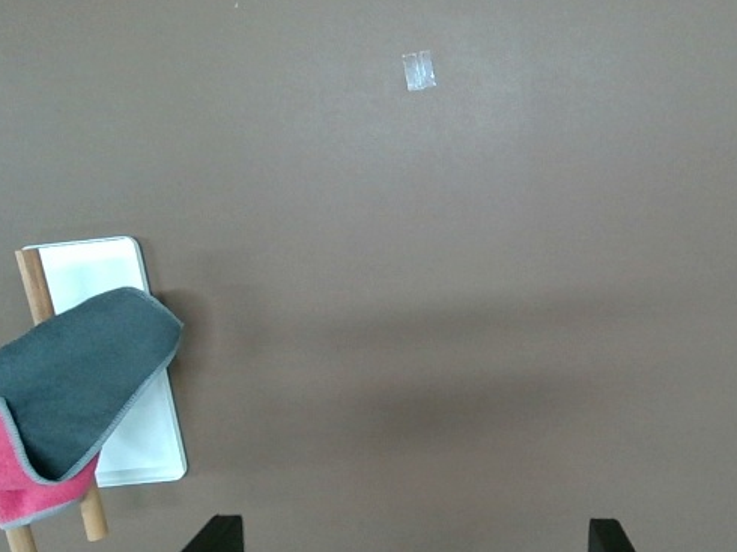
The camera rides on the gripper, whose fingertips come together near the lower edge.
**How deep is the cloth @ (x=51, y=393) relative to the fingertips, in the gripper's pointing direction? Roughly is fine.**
27 centimeters

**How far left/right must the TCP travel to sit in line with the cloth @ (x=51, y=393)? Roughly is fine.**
30 centimeters left

